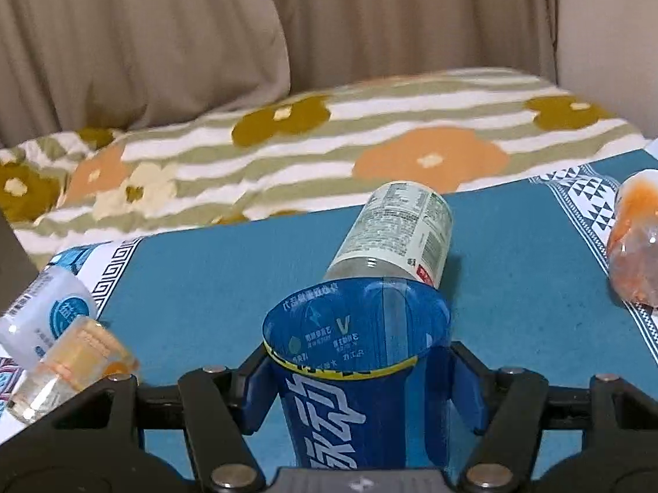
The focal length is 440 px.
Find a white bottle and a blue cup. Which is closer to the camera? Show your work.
White bottle: pixel (400, 234), depth: about 23.4 cm
Blue cup: pixel (358, 350), depth: about 15.7 cm
Comparison: 15.7 < 23.4
Closer: blue cup
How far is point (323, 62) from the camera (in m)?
1.344
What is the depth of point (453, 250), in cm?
31.1
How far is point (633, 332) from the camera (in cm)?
22.1
